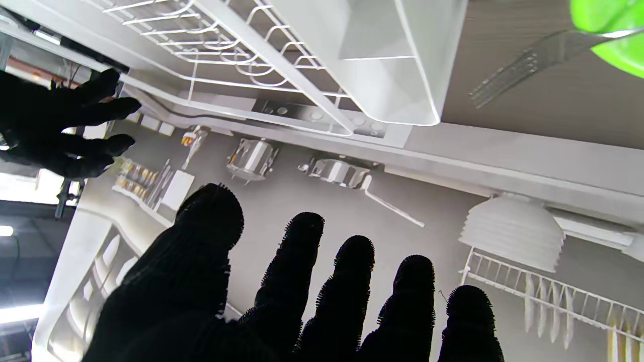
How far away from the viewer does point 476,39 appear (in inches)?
9.30

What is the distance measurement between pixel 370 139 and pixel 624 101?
31.0cm

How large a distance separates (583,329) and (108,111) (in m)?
0.586

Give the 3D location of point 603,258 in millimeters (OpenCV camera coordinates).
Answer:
(328, 75, 306)

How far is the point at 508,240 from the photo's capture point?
34.9 cm

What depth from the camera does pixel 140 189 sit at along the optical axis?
0.852 metres

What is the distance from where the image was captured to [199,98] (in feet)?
2.780

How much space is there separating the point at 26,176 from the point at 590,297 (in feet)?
13.150

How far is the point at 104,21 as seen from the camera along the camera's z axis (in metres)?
0.430

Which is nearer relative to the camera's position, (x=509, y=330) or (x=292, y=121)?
(x=509, y=330)

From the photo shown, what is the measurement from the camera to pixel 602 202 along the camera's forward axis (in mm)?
318

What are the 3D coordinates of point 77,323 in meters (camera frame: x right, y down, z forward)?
(-0.679, 0.377, 0.775)

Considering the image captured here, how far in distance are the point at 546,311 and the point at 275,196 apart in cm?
44.0

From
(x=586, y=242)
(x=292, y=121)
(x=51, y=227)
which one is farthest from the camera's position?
(x=51, y=227)

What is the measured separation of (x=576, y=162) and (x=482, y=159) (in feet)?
0.339

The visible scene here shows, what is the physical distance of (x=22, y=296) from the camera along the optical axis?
10.066 feet

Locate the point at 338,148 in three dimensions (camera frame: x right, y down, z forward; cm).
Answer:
(4.5, -8.1, 51.9)

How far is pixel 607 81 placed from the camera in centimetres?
23.1

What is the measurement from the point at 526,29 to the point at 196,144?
2.410ft

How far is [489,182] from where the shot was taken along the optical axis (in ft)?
1.248

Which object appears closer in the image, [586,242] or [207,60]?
[586,242]

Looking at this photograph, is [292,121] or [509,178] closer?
[509,178]

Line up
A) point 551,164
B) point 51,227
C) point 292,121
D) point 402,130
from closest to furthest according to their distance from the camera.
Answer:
point 551,164, point 402,130, point 292,121, point 51,227
